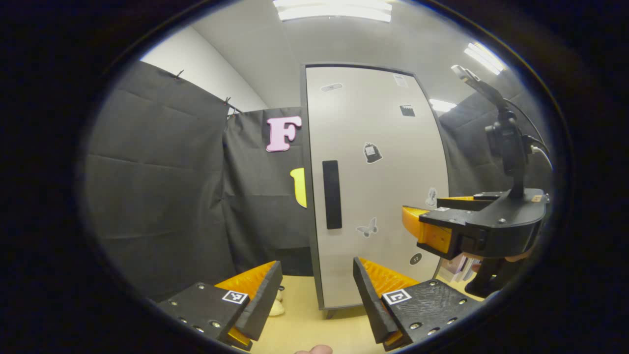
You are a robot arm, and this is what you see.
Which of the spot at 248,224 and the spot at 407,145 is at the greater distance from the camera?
It's the spot at 248,224.
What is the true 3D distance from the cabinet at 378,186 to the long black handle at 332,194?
Estimated: 11.0 centimeters.
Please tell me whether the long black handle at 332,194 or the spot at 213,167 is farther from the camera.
The more distant is the spot at 213,167.
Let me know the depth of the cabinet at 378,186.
Looks like 32.4 centimeters.
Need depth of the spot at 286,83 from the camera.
Estimated at 197.5 centimeters.
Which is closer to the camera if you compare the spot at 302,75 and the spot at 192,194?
The spot at 302,75 is nearer the lens.
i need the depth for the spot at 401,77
The camera is 34.5 centimeters from the spot at 401,77.
